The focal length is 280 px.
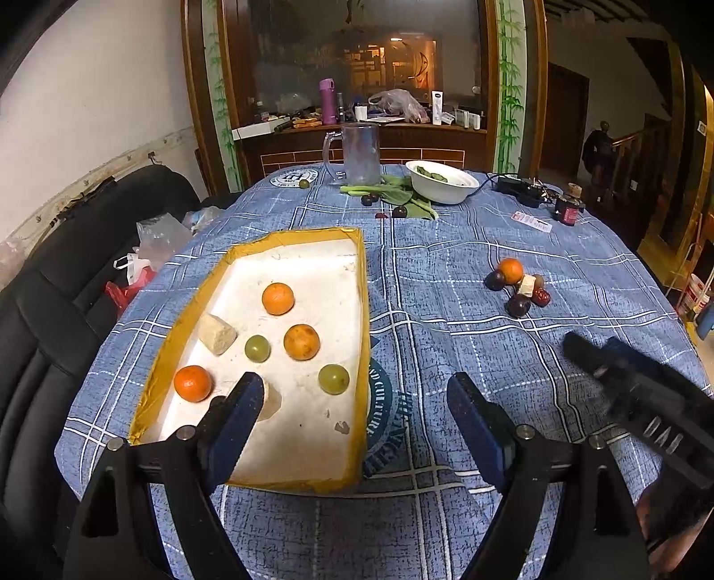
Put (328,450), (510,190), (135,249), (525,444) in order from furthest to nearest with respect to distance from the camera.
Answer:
1. (135,249)
2. (510,190)
3. (328,450)
4. (525,444)

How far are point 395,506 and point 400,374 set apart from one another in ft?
0.37

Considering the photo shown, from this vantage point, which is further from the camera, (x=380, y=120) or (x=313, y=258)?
(x=380, y=120)

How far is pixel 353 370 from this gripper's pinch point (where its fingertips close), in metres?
0.11

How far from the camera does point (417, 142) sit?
40.63 inches

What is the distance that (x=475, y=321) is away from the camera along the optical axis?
275 millimetres

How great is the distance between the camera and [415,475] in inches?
6.14

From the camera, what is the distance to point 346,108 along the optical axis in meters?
1.07

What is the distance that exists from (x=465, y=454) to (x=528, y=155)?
1.43 metres

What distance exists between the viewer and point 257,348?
23.8 centimetres

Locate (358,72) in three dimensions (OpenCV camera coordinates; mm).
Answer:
(13, -1090, 980)

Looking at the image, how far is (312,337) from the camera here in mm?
237

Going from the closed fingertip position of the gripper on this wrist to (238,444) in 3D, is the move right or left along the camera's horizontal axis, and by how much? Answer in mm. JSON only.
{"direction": "left", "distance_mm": 41}

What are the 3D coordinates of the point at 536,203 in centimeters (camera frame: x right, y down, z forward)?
(40.8, -21.9, 49.5)

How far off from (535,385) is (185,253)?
1.657 ft

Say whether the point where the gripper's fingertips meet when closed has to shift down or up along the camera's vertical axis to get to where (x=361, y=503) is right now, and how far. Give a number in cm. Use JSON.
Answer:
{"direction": "down", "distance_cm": 10.4}

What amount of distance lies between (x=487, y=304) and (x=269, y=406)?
0.25 m

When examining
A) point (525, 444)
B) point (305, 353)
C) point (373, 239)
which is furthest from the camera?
point (373, 239)

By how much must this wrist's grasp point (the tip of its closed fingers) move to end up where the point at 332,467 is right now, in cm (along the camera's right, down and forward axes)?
(-1.6, 8.5, 3.9)

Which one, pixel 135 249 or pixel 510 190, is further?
pixel 135 249

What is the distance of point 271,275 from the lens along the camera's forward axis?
34.9 centimetres

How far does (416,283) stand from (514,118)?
131.6cm

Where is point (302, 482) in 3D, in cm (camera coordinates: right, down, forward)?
(-3.0, 10.2, 12.6)

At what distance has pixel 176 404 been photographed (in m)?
0.20

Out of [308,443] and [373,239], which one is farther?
[373,239]

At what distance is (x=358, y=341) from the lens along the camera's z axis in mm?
259
